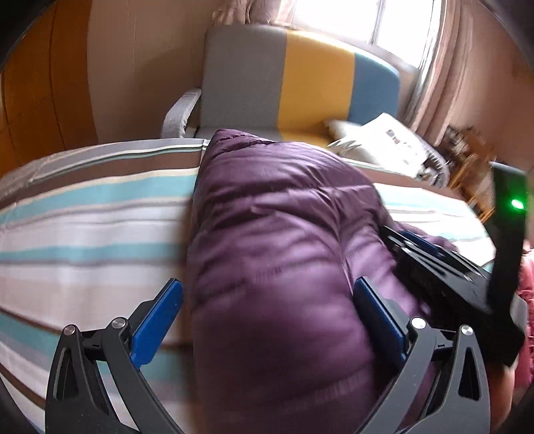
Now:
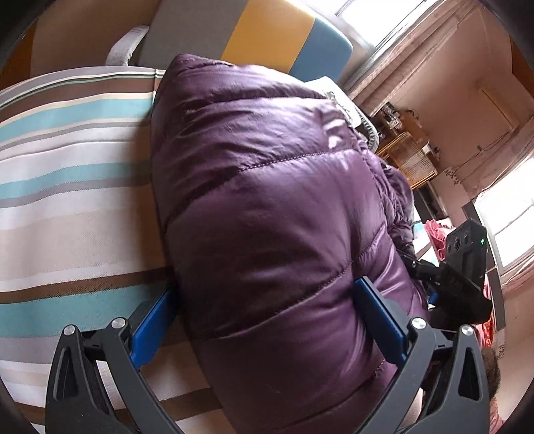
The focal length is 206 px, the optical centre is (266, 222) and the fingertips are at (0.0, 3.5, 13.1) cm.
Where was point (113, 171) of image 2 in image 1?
[158, 252]
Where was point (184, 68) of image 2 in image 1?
[219, 151]
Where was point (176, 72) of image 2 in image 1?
[211, 156]
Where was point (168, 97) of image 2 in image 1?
[202, 186]
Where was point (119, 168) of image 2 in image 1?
[164, 249]
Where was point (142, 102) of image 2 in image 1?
[189, 179]
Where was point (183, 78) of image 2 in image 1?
[216, 166]
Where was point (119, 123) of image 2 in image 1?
[166, 203]
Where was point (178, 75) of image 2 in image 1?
[212, 161]
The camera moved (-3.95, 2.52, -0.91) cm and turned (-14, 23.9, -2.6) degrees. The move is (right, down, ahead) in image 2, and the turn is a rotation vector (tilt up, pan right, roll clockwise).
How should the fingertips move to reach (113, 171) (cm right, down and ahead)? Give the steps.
Match in image 1: (158, 252)
Lens distortion: too large to triangulate
Depth ≈ 12.5 cm
Right of the camera ≈ -12.0 cm
Down from the camera ≈ -4.0 cm
Offset = (right, down, depth) - fingertips = (-12.0, -4.0, 12.5) - (0.0, 3.5, 13.1) = (-12.0, -7.5, -0.6) cm
If I closed now, would that point be between the fingertips? no
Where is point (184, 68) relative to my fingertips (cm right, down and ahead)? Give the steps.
Match in image 1: (219, 151)
Lens distortion: too large to triangulate
Depth ≈ 11.9 cm
Right of the camera ≈ -6.5 cm
Down from the camera ≈ -12.1 cm
Offset = (right, down, depth) - fingertips = (-6.5, -12.1, 11.9) - (0.0, 3.5, 13.1) = (-6.5, -15.6, -1.2) cm
If I closed now, would that point be between the fingertips? no
